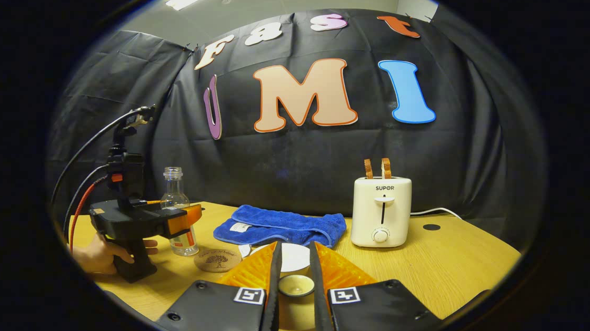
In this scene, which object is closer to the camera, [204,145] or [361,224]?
[361,224]

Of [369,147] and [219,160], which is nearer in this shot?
[369,147]

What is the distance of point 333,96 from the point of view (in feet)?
1.729

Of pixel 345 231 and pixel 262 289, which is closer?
pixel 262 289

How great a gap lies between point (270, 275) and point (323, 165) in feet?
1.624

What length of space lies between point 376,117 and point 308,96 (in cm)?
24.8

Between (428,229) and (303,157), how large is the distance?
48.8 cm

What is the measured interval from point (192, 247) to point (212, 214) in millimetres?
360

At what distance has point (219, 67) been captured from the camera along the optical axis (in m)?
0.743

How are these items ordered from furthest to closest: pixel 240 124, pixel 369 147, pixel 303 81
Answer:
pixel 240 124 → pixel 303 81 → pixel 369 147

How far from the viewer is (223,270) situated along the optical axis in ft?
0.699

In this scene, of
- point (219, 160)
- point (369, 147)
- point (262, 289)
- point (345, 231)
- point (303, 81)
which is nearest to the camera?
point (262, 289)

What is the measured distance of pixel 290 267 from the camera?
0.565 ft

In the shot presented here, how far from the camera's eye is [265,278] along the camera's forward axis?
7.9 cm

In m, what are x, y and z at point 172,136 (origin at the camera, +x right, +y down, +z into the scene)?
(-0.764, -0.210, 0.827)

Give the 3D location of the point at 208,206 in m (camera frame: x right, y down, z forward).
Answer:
(-0.429, 0.228, 0.729)

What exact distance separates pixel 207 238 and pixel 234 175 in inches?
15.00

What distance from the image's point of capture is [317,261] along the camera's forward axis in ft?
0.328

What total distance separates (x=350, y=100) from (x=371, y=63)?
21.7 centimetres

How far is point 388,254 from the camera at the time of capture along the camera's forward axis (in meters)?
0.259

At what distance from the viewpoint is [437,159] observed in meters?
0.402

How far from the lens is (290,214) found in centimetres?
47.5

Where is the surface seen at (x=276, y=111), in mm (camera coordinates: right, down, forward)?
(-69, -228, 592)
